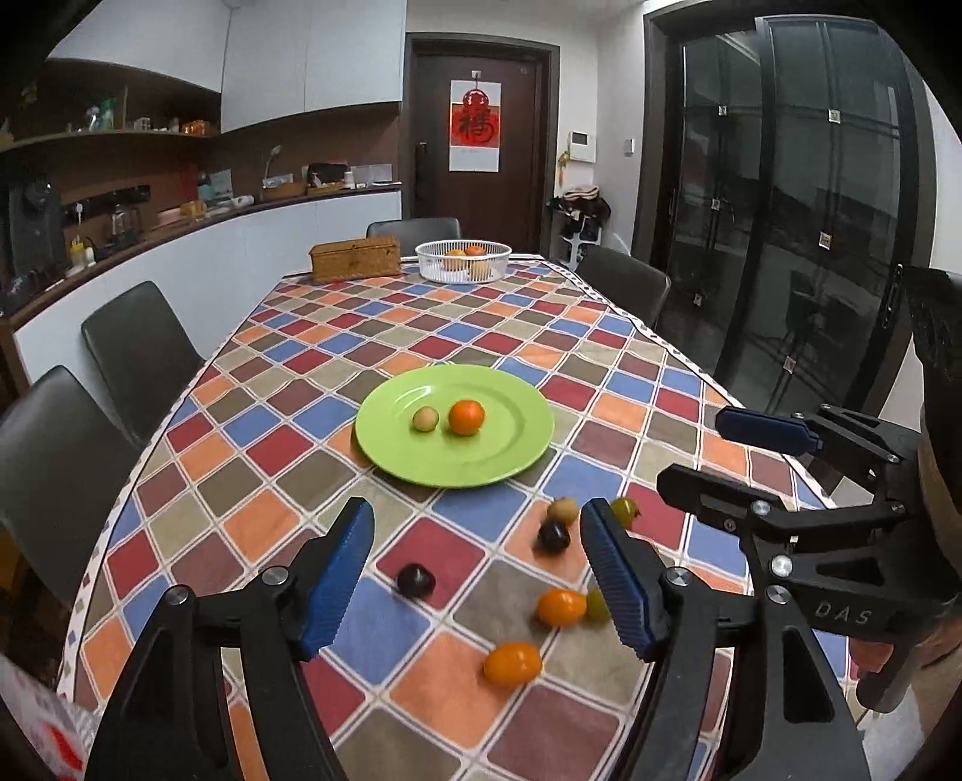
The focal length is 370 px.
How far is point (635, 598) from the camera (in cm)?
7.1
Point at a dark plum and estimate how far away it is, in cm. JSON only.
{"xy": [416, 580], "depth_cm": 24.7}
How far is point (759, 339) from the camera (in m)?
1.17
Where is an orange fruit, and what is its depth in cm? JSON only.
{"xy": [513, 662], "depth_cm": 19.1}
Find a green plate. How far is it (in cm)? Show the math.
Position in the image: (391, 439)
Edges: (353, 426), (555, 426)
Size in the image = 555 - 353 = 202 px
Real size ≈ 22.1 cm
Depth = focal length × real size / size in the image = 370 × 22.1 / 202 = 40.5 cm
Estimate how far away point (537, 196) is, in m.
2.22
